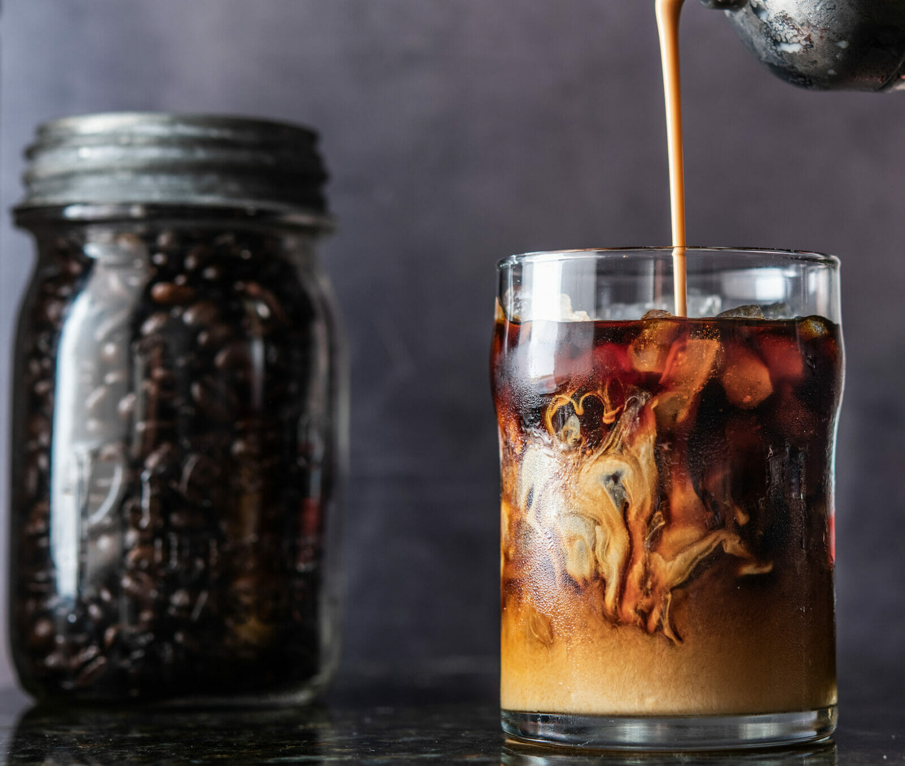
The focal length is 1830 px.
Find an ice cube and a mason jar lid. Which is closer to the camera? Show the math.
Ice cube: at (684, 378), depth ≈ 36.3 cm
Mason jar lid: at (176, 164), depth ≈ 45.0 cm
Compare the depths: 36.3 < 45.0
Closer: ice cube
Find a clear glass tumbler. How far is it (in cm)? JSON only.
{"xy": [669, 498], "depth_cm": 36.3}
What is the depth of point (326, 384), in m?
0.468
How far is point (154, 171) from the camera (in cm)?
45.0
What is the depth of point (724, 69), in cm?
53.4
